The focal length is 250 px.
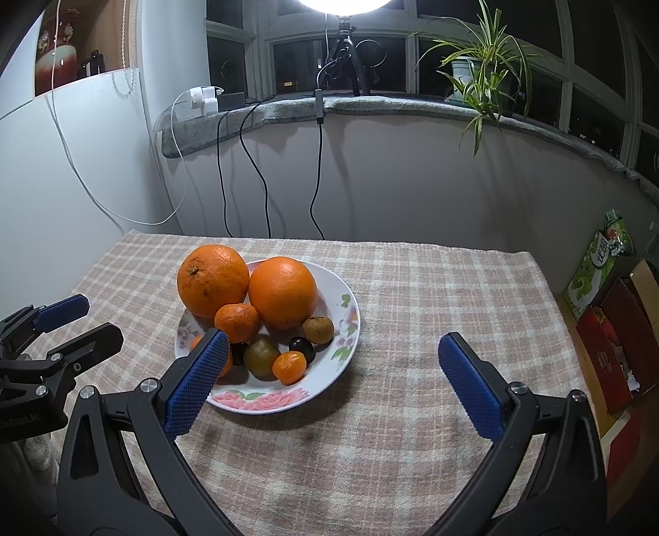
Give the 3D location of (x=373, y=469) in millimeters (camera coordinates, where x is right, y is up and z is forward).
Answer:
(30, -151, 135)

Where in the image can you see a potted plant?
(470,70)

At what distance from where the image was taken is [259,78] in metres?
0.95

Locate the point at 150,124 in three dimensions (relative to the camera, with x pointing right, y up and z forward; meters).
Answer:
(-0.466, 0.347, 0.451)

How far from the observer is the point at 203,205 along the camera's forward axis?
1.930 feet

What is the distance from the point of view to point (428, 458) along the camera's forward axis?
0.448 feet

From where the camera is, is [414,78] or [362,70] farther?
[414,78]

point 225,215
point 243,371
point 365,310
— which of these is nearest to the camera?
point 243,371

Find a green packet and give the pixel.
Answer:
(597, 264)

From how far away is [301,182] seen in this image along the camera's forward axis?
51.0 cm

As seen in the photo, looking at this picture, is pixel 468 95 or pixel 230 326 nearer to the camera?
pixel 230 326

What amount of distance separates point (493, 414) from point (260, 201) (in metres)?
0.57

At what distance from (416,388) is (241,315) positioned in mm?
160

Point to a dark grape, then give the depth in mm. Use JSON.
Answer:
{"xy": [302, 349], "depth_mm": 206}

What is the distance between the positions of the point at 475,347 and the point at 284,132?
1.554 ft

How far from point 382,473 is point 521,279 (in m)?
0.29

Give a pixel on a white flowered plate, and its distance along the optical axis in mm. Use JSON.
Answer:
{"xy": [330, 371], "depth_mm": 181}

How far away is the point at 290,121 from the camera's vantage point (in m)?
0.42

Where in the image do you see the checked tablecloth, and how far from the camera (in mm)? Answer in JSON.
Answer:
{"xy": [433, 297], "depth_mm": 272}

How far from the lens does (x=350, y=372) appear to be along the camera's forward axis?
0.682 feet

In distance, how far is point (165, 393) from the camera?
60mm

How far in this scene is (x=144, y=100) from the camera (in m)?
0.41
